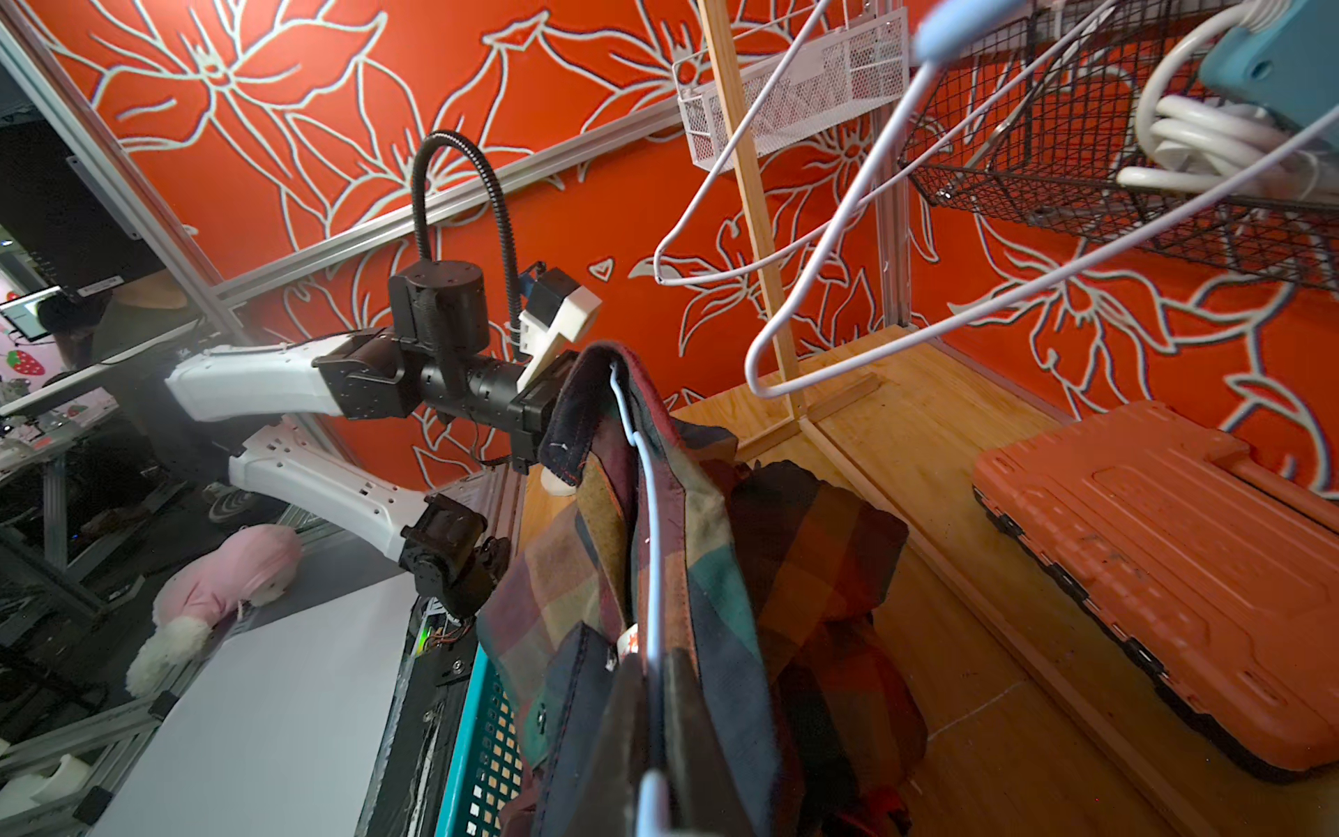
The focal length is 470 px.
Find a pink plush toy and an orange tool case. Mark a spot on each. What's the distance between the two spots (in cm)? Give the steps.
Pink plush toy: at (248, 570), depth ≈ 73.6 cm
Orange tool case: at (1178, 538), depth ≈ 36.4 cm
Difference across the image ≈ 105.5 cm
Depth difference = 73.6 - 36.4 = 37.2 cm
Total distance = √(difference across the image² + depth difference²) = √(105.5² + 37.2²) = 111.9 cm
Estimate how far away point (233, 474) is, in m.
0.50
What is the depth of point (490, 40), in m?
0.61
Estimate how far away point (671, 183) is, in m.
0.72
